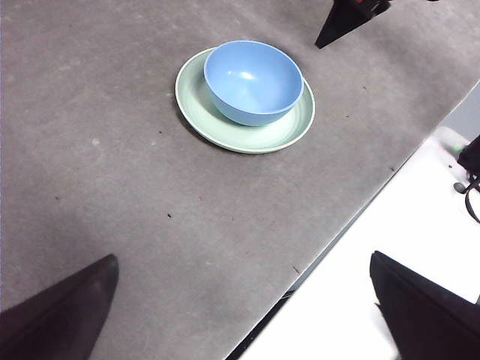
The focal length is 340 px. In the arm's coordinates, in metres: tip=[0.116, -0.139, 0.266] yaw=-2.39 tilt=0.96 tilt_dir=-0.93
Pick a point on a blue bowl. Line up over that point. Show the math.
Blue bowl: pixel (253, 80)
Where the gripper would land: (209, 355)
Offset right in the picture ≈ 0.046 m
Offset up in the picture ≈ 0.370 m
Picture right, in the arm's axes = (cos(yaw), sin(yaw)) = (cos(-2.39), sin(-2.39)) = (-0.731, -0.683)
Picture up, in the arm's axes = (-sin(yaw), cos(yaw)) = (0.683, -0.731)
Move = offset right × picture right + offset up × picture up = 0.046 × (-0.731, -0.683) + 0.370 × (0.683, -0.731) = (0.219, -0.302) m
Goal = tip + move = (0.116, -0.139) + (0.219, -0.302) = (0.335, -0.441) m
Length of the move = √(0.219² + (-0.302)²) = 0.373 m
Lined up to begin with (within 0.02 m)? 0.373 ≥ 0.02, so no
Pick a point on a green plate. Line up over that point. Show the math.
Green plate: pixel (230, 135)
Where the gripper would land: (209, 355)
Offset right in the picture ≈ 0.014 m
Offset up in the picture ≈ 0.264 m
Picture right, in the arm's axes = (cos(yaw), sin(yaw)) = (cos(-2.39), sin(-2.39)) = (-0.731, -0.683)
Picture up, in the arm's axes = (-sin(yaw), cos(yaw)) = (0.683, -0.731)
Move = offset right × picture right + offset up × picture up = 0.014 × (-0.731, -0.683) + 0.264 × (0.683, -0.731) = (0.170, -0.203) m
Goal = tip + move = (0.116, -0.139) + (0.170, -0.203) = (0.286, -0.342) m
Length of the move = √(0.170² + (-0.203)²) = 0.265 m
Lined up to begin with (within 0.02 m)? 0.265 ≥ 0.02, so no
